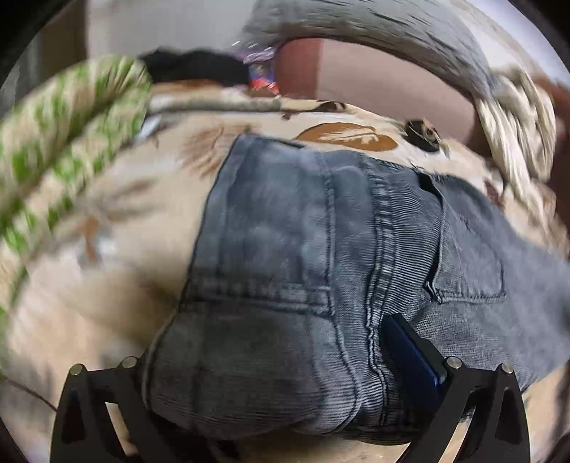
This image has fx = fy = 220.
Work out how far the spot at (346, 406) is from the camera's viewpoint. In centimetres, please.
6.0 cm
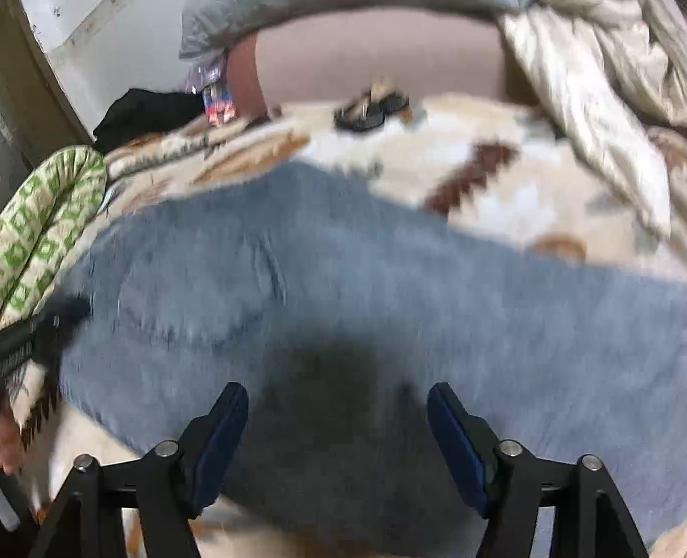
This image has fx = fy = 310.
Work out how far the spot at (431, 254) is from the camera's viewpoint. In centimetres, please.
19.7 cm
